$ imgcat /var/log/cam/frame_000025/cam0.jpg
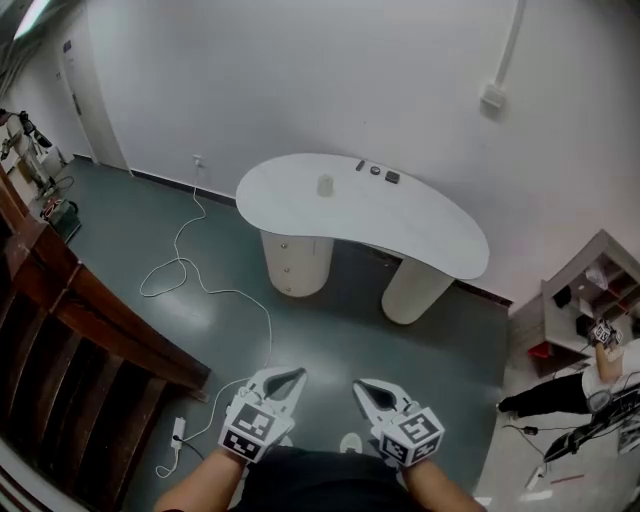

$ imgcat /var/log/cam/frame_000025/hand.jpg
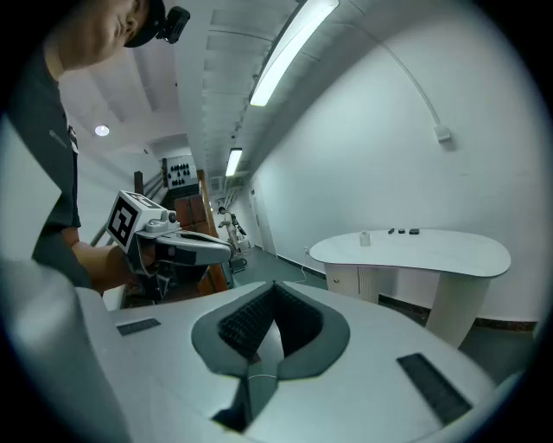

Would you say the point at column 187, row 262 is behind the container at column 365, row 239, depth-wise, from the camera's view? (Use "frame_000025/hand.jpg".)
No.
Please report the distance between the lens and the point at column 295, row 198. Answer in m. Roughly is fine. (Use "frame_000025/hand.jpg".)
1.9m.
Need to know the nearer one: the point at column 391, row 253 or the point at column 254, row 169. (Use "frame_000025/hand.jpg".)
The point at column 391, row 253.
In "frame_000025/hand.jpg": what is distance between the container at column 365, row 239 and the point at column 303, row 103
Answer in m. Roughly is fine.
1.6m.
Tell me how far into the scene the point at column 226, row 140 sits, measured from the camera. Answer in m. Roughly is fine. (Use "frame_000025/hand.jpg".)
2.1m.
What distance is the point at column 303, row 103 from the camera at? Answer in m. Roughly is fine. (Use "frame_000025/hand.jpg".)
1.2m.
